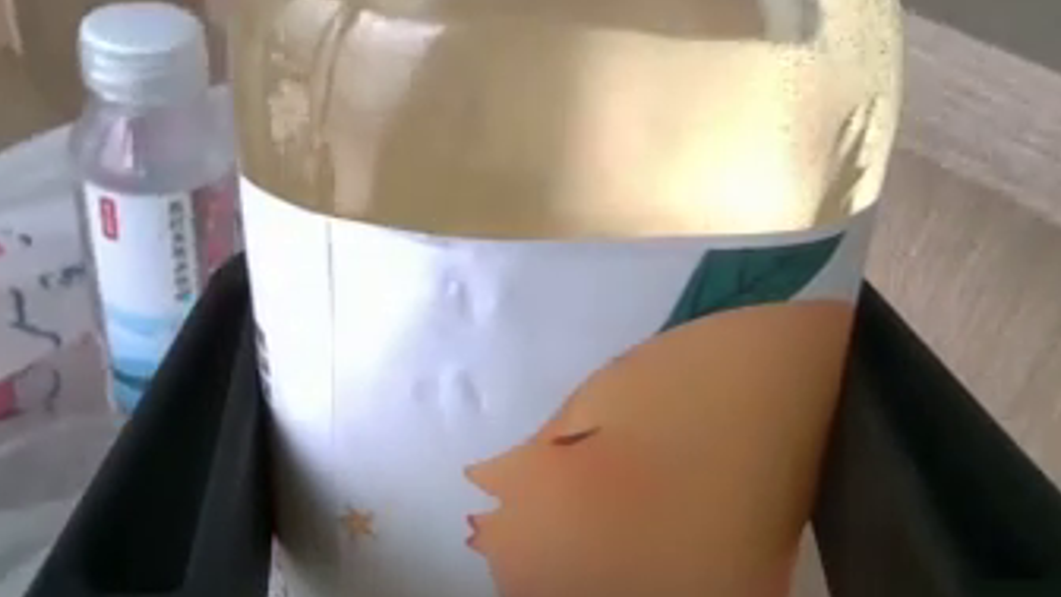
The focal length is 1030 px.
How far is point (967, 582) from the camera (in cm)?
7.5
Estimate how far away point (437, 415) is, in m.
0.088
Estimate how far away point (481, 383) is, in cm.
8.5
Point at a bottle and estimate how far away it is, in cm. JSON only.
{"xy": [566, 26], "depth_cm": 7.7}
